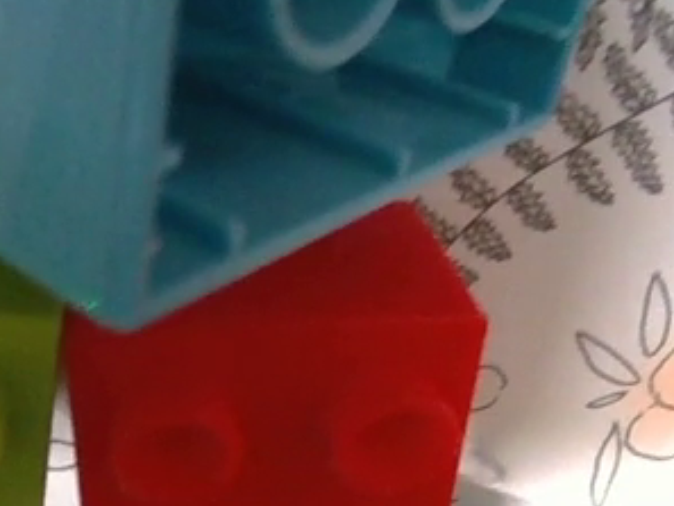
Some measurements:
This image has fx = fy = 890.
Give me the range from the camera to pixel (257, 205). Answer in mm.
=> 46mm
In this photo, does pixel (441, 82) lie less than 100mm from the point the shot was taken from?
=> Yes
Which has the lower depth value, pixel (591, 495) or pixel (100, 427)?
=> Pixel (100, 427)
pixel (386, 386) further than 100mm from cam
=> No
